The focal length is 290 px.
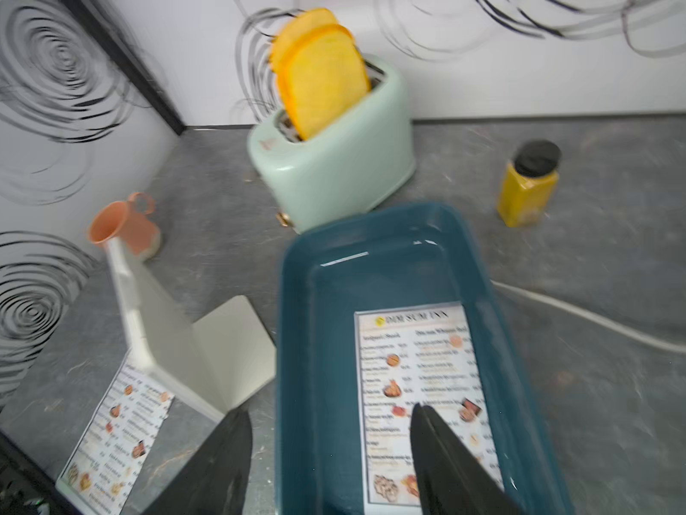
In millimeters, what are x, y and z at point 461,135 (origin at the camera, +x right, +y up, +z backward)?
(203, 196, -505)

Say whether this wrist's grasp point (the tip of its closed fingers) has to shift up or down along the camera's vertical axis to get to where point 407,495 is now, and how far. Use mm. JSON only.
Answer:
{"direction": "down", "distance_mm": 183}

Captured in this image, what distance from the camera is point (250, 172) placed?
0.61 metres

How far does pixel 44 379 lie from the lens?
50.9cm

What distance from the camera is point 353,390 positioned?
36.5 cm

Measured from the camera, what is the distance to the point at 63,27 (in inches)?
21.99

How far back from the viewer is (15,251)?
1.792 feet

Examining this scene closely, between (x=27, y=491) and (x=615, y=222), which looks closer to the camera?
(x=615, y=222)

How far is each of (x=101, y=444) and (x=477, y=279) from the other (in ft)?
1.91

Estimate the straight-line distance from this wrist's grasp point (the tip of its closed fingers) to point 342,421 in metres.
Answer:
0.29

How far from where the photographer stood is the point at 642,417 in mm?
293

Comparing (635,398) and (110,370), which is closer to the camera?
(635,398)

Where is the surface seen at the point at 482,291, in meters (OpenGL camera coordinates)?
(0.154, -0.035, -0.325)

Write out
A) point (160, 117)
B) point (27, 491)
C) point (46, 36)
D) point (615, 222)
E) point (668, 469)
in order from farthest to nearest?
point (160, 117), point (46, 36), point (27, 491), point (615, 222), point (668, 469)

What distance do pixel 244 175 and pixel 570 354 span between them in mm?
607

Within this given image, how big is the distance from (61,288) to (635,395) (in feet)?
3.23

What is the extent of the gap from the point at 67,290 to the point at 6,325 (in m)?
0.11

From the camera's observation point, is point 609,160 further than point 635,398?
Yes

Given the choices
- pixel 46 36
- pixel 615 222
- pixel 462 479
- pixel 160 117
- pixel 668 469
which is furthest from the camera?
pixel 160 117

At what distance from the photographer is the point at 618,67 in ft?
1.40

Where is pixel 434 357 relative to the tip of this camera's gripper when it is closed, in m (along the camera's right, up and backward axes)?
(0.115, -0.064, -0.263)

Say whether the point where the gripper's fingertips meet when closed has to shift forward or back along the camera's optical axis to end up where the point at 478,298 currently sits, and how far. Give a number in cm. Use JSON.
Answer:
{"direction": "forward", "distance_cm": 24.8}

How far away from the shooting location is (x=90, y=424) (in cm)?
44.6

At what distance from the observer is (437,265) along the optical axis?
40.9cm

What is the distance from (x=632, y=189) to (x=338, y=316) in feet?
1.37

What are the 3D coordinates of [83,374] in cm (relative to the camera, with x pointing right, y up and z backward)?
(-46.1, -19.4, -49.1)

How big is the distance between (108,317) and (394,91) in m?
0.62
